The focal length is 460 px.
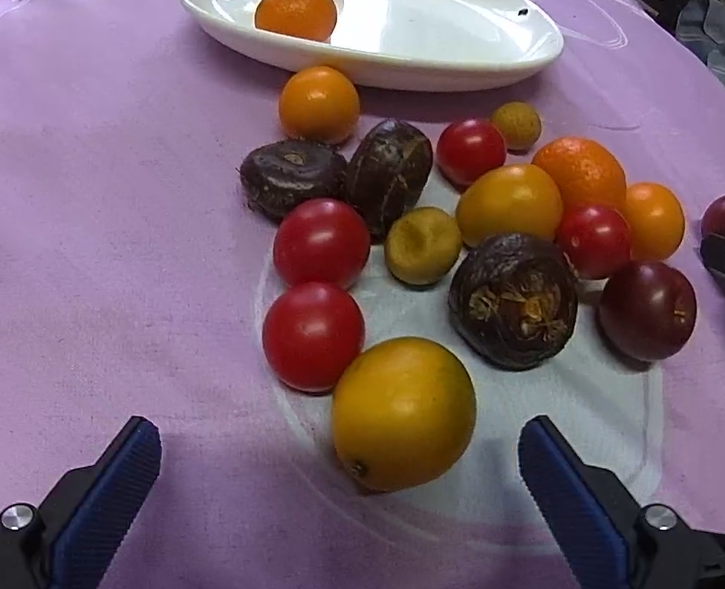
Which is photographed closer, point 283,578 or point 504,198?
point 283,578

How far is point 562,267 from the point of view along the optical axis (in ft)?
0.46

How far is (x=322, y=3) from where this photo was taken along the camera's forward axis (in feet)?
0.68

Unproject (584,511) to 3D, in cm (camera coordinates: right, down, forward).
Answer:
(4.5, 4.3, 7.6)

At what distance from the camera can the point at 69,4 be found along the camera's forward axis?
26.5cm

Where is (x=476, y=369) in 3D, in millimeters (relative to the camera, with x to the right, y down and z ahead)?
(38, 25, 147)

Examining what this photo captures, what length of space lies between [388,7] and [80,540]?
34.9 centimetres

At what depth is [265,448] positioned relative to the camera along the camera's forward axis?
0.12 m

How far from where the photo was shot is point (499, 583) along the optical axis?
109mm

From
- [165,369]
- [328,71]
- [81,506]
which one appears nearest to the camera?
[81,506]

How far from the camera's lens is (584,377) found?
0.15 m

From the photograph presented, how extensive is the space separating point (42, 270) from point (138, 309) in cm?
4.7

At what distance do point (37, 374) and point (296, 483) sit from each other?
0.09 m

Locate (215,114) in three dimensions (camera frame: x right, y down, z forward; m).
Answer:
(-0.070, -0.087, 0.201)

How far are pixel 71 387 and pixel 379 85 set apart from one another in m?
0.18

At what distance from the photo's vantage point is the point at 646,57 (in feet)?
1.12

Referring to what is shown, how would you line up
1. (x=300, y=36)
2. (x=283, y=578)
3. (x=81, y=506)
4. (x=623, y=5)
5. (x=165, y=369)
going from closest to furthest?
(x=81, y=506) → (x=283, y=578) → (x=165, y=369) → (x=300, y=36) → (x=623, y=5)

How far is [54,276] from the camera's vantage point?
14.2cm

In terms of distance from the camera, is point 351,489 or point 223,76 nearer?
point 351,489

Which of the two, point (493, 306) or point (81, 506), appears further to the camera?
point (493, 306)

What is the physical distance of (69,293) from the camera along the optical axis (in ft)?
0.46

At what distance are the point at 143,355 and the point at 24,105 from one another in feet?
0.61

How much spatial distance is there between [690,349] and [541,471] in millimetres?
126
